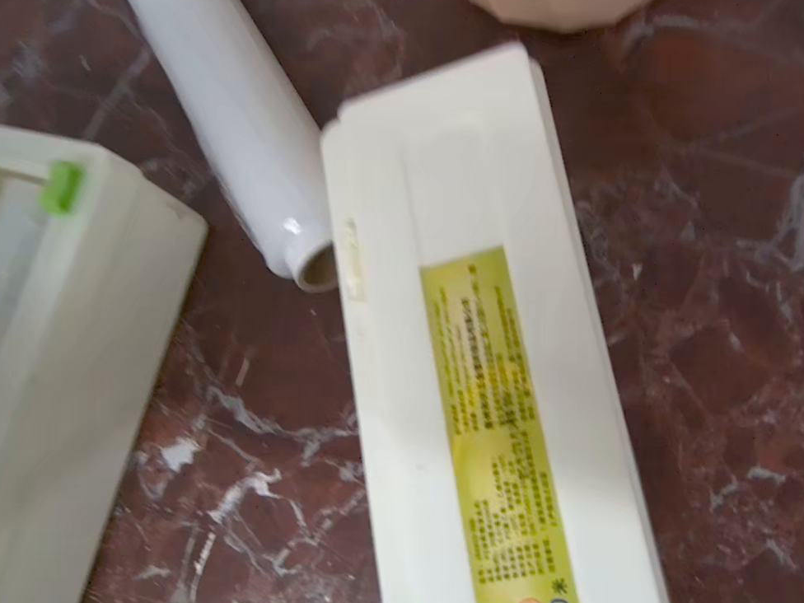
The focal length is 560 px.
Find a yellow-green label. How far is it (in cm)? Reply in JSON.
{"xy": [505, 469], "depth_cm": 17.3}
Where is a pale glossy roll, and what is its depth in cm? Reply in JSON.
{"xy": [205, 62], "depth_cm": 29.2}
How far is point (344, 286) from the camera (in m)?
0.199
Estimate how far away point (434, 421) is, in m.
0.181
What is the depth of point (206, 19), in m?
0.301
